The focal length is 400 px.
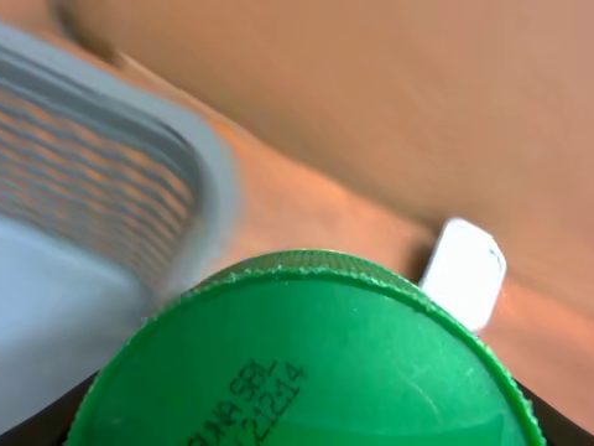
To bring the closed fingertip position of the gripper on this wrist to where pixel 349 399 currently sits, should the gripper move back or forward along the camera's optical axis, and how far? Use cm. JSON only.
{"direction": "back", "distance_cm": 3.8}

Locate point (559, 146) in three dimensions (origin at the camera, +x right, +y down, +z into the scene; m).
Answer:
(0.273, -0.079, 0.411)

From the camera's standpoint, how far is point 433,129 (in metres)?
0.451

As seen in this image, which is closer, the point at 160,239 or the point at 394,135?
the point at 160,239

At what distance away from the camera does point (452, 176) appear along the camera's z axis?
0.485m

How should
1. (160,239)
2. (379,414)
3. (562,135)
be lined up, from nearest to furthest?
(379,414)
(160,239)
(562,135)

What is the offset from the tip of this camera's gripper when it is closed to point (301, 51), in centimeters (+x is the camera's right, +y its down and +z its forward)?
(0.5, -22.5, 35.1)

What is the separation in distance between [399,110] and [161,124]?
29.9 cm

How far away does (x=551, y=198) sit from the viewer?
455 mm

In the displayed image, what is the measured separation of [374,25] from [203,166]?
0.267 meters

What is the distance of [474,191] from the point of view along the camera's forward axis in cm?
48.7

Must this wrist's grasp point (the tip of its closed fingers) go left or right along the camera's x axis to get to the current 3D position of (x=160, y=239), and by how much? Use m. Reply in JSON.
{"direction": "left", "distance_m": 0.107}

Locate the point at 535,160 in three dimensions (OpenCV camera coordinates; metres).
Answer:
(0.259, -0.068, 0.431)

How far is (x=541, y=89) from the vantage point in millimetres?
381

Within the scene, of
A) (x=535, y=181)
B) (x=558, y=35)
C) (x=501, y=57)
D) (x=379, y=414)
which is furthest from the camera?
(x=535, y=181)

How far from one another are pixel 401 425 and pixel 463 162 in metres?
0.459

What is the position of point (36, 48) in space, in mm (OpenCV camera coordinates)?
(-155, -104, 239)

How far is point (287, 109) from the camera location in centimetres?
50.4

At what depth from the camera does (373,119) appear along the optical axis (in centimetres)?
47.2

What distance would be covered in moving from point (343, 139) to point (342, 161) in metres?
0.032

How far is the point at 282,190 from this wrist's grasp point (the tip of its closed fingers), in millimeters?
420

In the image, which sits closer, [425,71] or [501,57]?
[501,57]

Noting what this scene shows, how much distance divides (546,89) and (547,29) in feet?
0.189

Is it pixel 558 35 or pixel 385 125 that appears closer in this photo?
pixel 558 35

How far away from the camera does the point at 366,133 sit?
487mm

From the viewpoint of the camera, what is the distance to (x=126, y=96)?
24.0 cm
